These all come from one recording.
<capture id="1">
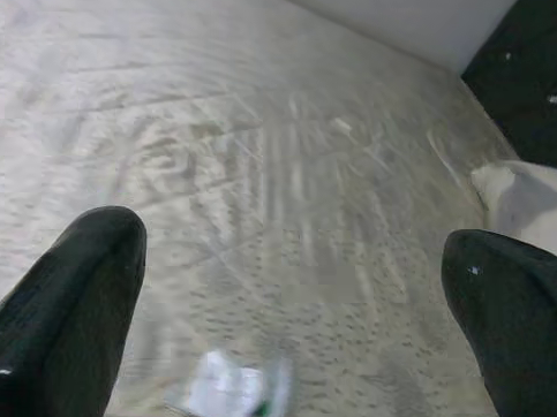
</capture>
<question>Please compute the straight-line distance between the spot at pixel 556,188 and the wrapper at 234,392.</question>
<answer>26.4 inches</answer>
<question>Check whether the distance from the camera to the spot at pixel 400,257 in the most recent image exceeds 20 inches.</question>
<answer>yep</answer>
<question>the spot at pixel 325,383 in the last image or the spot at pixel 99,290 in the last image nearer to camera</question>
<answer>the spot at pixel 99,290 in the last image</answer>
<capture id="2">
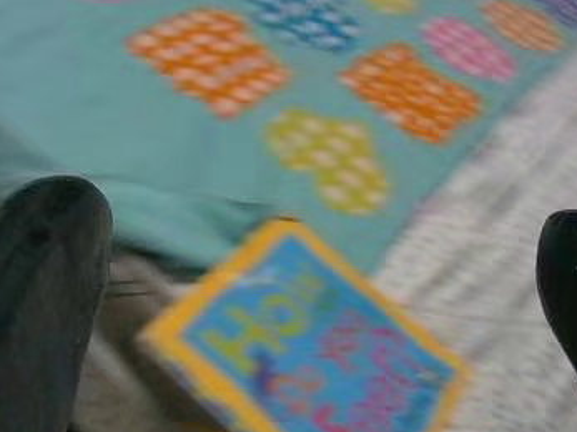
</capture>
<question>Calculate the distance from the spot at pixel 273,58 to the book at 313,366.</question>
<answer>13.6 inches</answer>
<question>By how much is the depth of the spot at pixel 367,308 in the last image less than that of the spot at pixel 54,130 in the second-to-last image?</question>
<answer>3.4 inches</answer>
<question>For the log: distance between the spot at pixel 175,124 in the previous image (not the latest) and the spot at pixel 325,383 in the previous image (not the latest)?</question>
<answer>16.8 inches</answer>
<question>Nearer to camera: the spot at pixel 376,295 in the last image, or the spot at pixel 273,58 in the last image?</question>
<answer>the spot at pixel 376,295 in the last image</answer>
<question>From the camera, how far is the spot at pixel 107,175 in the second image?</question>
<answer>19.2 inches</answer>
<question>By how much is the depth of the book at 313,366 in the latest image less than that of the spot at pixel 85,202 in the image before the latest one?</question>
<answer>3.1 inches</answer>
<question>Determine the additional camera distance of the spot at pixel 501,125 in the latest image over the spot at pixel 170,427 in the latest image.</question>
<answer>11.2 inches</answer>
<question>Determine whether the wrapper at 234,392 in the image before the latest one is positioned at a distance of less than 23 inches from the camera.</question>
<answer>yep</answer>
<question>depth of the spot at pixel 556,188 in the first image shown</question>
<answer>31.9 inches</answer>
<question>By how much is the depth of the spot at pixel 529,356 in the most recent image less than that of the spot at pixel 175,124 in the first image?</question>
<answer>6.6 inches</answer>
